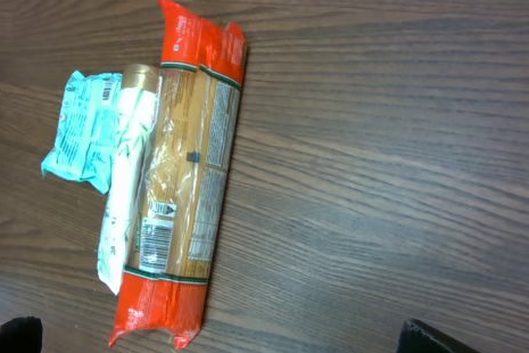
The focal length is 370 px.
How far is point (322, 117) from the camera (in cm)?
32.6
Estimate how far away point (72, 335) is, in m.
0.40
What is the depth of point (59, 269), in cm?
41.3
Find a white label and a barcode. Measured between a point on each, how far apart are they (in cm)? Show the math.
White label: pixel (213, 180), depth ≈ 33.1 cm
Barcode: pixel (157, 228), depth ≈ 31.0 cm
Difference in the image plane ≈ 6.2 cm
Depth difference = 33.1 - 31.0 = 2.1 cm
Distance = sqrt(difference in the image plane^2 + depth difference^2) = sqrt(6.2^2 + 2.1^2) = 6.5 cm
